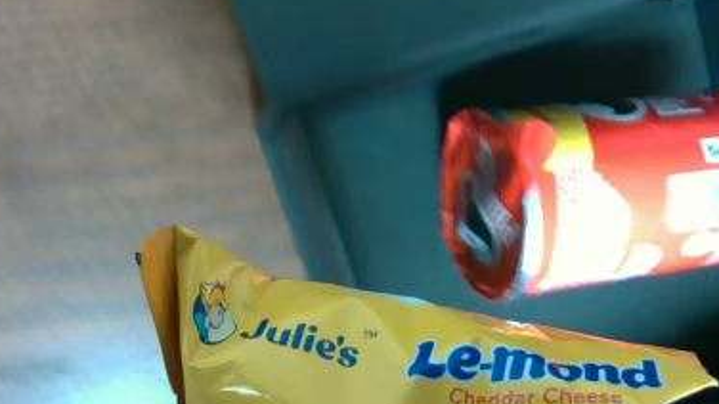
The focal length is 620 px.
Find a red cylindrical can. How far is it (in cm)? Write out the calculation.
Position in the image: (601, 192)
Edges: (611, 106), (624, 276)
Apparent size = √((624 − 611)² + (276 − 106)²) = 170 px
Real size ≈ 5.6 cm
Distance = focal length × real size / apparent size = 620 × 5.6 / 170 = 20.4 cm
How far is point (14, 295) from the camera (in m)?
0.219
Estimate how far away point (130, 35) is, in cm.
22.0
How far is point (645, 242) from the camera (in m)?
0.199
